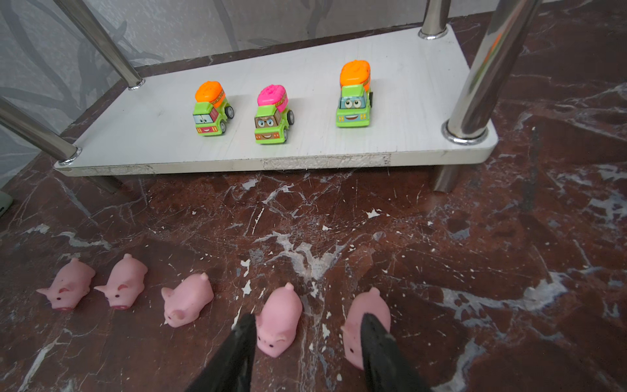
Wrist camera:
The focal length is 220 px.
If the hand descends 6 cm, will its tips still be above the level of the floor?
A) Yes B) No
A) Yes
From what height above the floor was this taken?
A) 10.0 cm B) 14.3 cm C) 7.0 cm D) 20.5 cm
D) 20.5 cm
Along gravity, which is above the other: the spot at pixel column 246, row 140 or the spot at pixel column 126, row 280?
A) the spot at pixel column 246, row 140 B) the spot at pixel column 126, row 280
A) the spot at pixel column 246, row 140
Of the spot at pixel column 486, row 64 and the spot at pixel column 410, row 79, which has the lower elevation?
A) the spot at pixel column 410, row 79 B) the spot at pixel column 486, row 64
A) the spot at pixel column 410, row 79
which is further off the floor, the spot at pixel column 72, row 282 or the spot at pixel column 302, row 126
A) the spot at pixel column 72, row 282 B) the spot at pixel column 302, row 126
B) the spot at pixel column 302, row 126
